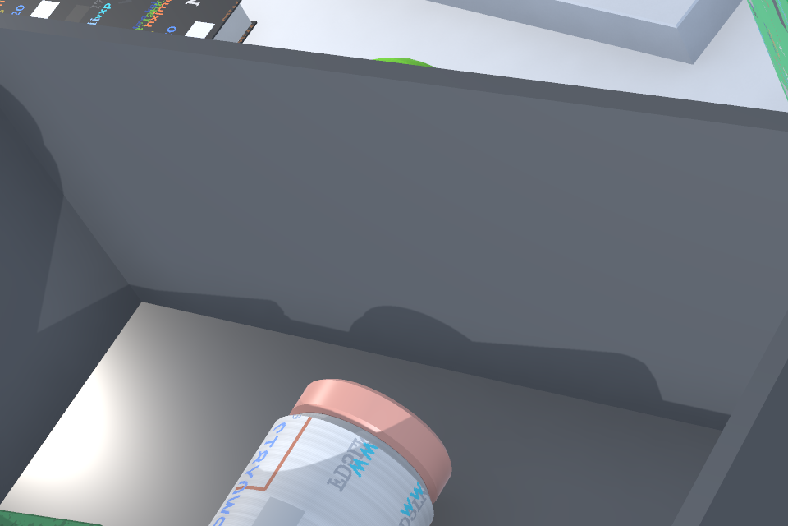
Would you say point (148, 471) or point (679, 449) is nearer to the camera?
point (679, 449)

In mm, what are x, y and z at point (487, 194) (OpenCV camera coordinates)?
(31, -22, 776)

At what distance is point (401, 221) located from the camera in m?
0.82

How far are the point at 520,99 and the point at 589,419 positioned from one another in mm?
170

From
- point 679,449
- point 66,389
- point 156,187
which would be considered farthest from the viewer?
point 66,389

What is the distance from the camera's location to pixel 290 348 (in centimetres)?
93.6

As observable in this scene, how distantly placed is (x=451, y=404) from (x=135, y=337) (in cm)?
16.2

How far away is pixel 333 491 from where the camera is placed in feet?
2.61

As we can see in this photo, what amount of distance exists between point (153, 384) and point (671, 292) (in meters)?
0.27

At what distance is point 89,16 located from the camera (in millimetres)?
1121

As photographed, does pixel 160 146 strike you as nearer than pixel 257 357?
Yes

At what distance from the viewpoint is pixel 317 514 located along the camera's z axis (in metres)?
0.79

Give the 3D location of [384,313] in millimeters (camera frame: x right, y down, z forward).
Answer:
(-4, 19, 884)

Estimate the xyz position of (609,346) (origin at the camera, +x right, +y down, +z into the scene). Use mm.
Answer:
(74, 29, 816)

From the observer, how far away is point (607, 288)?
0.79 meters

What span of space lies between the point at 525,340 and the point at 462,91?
13.8 centimetres

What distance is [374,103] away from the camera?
767 millimetres

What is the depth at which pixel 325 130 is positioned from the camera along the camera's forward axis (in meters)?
0.80

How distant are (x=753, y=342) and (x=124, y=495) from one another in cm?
27.8

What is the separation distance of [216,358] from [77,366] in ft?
0.20

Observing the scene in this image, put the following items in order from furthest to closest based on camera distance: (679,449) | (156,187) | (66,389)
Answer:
(66,389) > (156,187) > (679,449)

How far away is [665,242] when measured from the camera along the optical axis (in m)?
0.74
